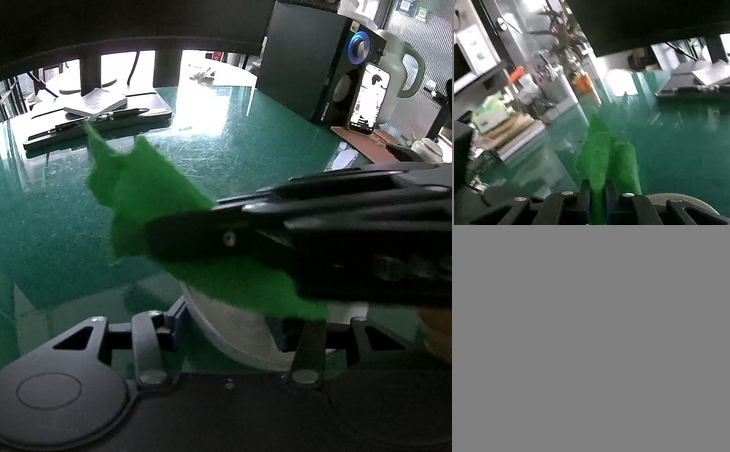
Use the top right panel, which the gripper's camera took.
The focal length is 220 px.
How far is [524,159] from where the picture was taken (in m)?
0.454

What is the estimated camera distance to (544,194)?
12.18 inches

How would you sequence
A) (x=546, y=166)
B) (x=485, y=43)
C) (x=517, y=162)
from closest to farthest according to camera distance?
(x=546, y=166)
(x=517, y=162)
(x=485, y=43)

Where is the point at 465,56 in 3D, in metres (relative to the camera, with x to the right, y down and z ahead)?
(-0.560, -0.259, 0.831)

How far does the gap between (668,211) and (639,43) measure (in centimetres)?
38.3

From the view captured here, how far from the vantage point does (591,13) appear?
0.438 metres

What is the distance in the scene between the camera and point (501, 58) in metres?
1.051

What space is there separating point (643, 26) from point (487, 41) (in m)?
0.892

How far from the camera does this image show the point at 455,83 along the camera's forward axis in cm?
81.8

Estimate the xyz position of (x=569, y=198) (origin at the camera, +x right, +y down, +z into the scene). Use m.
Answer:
(-0.011, 0.041, 0.099)

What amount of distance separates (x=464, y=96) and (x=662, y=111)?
41.44 inches

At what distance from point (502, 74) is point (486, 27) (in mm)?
281

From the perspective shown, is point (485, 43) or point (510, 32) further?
point (510, 32)

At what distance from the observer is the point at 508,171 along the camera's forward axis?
43.7 cm

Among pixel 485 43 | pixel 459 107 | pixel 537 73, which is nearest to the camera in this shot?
pixel 537 73

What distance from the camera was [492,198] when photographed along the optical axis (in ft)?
0.488

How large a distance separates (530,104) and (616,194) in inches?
21.43

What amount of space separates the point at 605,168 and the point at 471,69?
93.7 centimetres

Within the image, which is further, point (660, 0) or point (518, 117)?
point (518, 117)

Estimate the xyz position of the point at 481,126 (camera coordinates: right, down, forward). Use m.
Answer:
(-0.287, 0.030, 0.513)

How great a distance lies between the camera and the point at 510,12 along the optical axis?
42.43 inches

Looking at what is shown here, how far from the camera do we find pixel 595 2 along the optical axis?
0.411 m

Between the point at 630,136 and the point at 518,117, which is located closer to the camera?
the point at 630,136
